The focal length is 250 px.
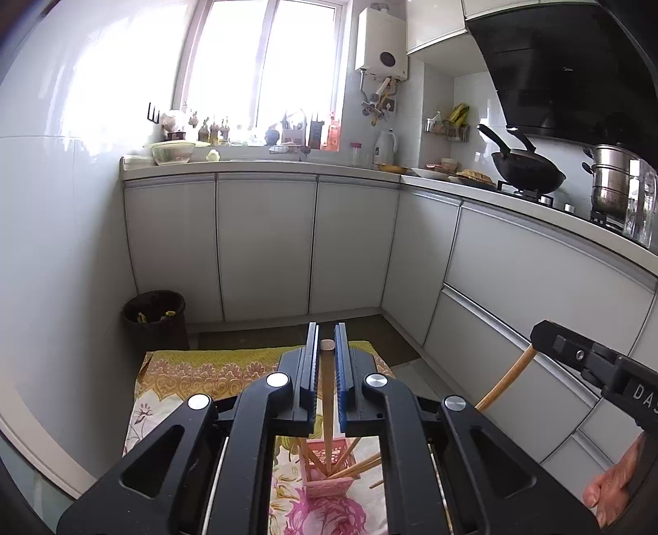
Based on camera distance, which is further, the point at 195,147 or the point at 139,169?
the point at 195,147

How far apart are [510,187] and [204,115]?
1.660m

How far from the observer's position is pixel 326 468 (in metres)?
0.294

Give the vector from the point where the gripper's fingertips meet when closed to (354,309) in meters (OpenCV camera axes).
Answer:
(0.131, 0.175, 1.189)

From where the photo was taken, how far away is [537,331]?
0.364 ft

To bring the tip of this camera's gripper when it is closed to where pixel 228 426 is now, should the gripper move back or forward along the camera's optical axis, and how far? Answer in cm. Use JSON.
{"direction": "back", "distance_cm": 6.6}

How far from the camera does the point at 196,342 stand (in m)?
1.018

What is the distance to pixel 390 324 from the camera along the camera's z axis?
1343 mm

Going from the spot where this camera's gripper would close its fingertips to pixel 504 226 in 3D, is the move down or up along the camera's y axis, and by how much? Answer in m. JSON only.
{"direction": "up", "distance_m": 0.164}

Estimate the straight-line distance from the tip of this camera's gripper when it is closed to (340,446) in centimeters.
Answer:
30.4

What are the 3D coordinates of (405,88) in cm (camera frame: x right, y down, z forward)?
(50.4, -120.4, 131.9)

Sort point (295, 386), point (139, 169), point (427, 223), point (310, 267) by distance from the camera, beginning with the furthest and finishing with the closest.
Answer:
1. point (310, 267)
2. point (427, 223)
3. point (139, 169)
4. point (295, 386)

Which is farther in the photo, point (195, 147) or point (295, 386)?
point (195, 147)

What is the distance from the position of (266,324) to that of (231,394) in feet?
2.339

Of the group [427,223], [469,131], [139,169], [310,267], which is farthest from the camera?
[469,131]

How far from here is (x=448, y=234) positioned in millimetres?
870

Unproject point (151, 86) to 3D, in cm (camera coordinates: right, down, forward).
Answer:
(-85.2, -88.0, 74.3)

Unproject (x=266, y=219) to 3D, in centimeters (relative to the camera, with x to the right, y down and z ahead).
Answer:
(-24.9, -19.7, 97.7)

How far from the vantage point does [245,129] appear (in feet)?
4.329

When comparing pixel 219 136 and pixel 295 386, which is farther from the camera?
pixel 219 136

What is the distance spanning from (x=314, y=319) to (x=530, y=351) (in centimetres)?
117.2

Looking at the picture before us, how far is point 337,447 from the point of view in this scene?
32.2cm

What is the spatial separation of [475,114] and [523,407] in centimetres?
152.7

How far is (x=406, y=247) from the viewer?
3.681ft

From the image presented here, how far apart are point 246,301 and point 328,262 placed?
40.8cm

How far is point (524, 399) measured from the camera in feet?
1.723

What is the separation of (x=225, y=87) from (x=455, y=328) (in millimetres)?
1819
